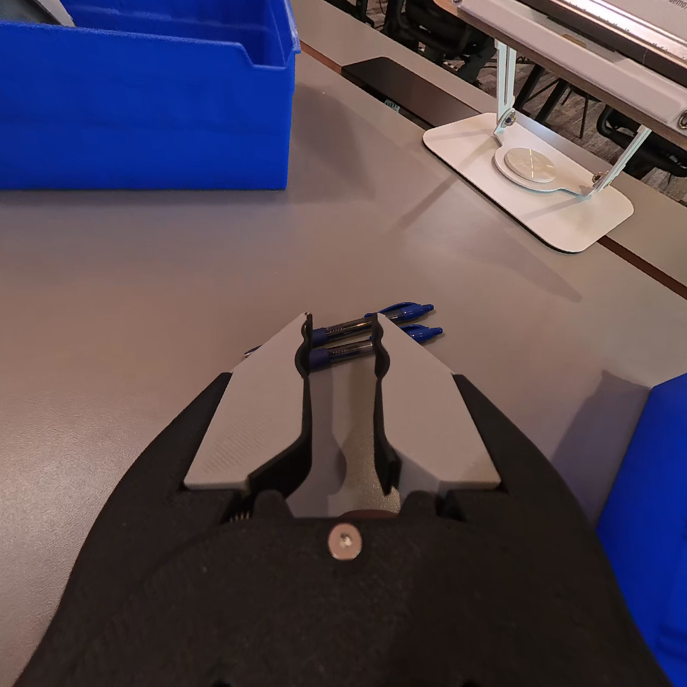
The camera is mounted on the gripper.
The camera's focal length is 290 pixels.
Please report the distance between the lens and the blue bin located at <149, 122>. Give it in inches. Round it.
8 inches
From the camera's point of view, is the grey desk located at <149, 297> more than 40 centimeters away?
no
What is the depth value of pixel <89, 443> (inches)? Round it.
6 inches
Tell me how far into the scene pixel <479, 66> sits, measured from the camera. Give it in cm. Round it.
181 centimeters
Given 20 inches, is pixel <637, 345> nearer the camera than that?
yes
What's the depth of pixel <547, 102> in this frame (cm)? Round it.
184 centimeters
